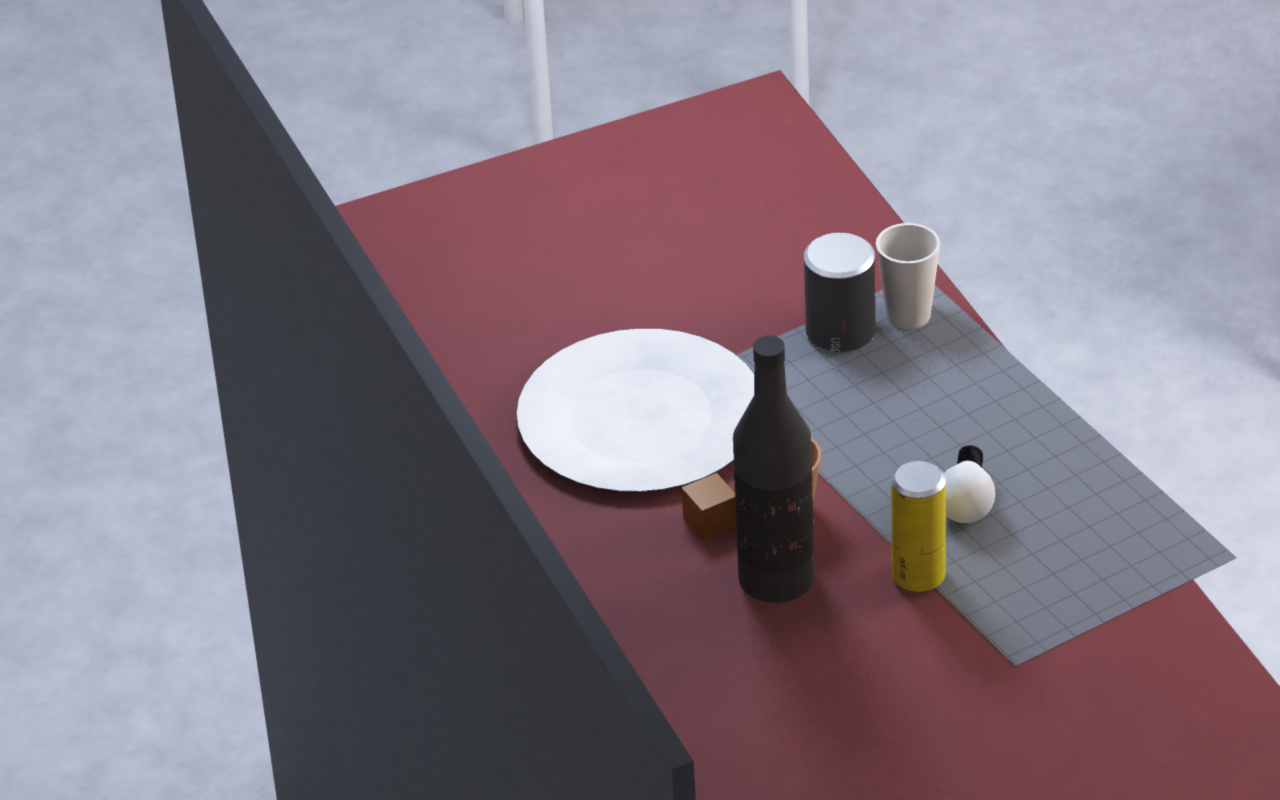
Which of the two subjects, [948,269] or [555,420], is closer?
[555,420]

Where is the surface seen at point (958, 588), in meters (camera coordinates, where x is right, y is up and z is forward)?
(0.315, -0.187, 4.231)

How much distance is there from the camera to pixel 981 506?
4.27 metres

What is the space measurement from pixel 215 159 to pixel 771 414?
0.74 meters

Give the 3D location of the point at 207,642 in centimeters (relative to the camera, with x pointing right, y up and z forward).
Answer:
(-56.2, -31.5, 555.2)

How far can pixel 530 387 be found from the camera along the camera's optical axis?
14.665ft

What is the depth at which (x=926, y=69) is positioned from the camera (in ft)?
21.07

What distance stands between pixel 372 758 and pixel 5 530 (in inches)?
48.27

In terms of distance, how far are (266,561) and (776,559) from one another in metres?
0.89

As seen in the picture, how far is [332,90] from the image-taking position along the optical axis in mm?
6448

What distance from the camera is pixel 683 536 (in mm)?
4307

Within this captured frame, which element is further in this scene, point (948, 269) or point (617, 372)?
point (948, 269)

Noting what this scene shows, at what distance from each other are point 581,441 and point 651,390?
0.11m

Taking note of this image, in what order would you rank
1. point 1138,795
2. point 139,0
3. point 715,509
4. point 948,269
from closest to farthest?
point 1138,795 → point 715,509 → point 948,269 → point 139,0

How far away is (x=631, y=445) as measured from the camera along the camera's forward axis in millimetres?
4408

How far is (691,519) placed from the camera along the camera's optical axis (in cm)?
431.0

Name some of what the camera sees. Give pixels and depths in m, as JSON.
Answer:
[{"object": "cube", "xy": [709, 506], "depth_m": 4.279}, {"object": "plate", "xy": [636, 409], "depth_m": 4.451}]

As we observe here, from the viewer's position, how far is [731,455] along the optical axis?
4375 mm
